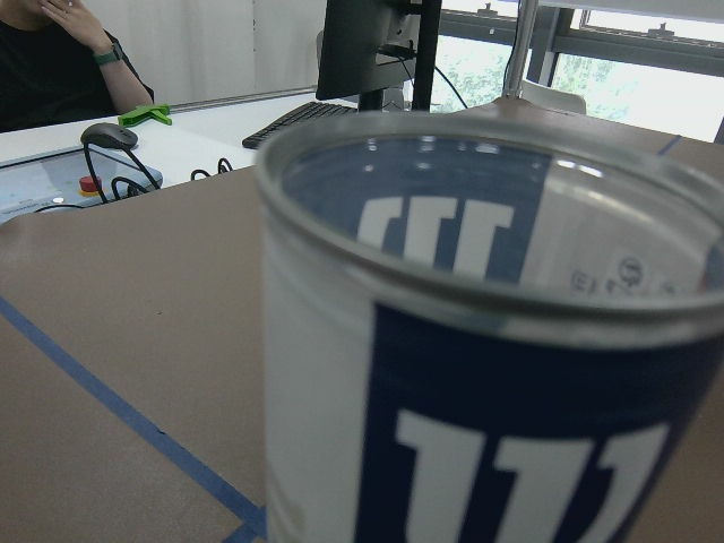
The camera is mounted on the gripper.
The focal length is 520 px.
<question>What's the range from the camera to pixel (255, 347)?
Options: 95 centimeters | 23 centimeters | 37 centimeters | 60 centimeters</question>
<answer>37 centimeters</answer>
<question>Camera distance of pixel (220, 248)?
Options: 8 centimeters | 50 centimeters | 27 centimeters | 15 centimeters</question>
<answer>50 centimeters</answer>
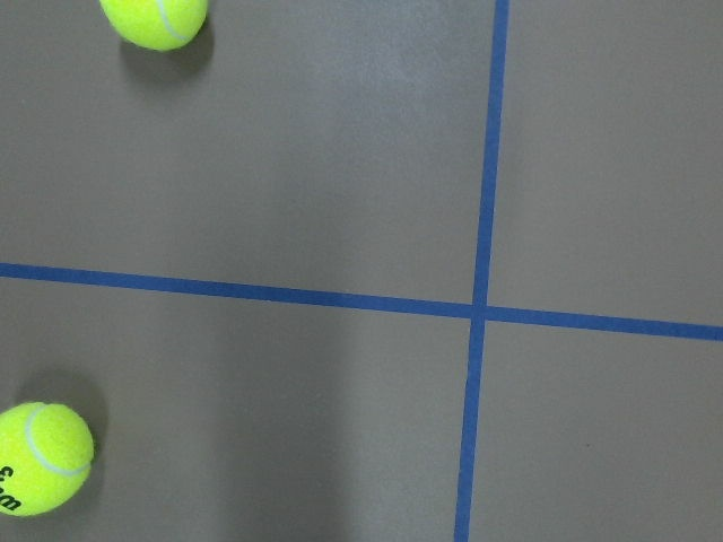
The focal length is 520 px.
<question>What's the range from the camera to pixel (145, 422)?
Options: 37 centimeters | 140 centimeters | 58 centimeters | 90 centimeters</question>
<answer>37 centimeters</answer>
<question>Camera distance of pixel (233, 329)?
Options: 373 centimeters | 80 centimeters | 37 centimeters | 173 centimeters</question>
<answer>37 centimeters</answer>
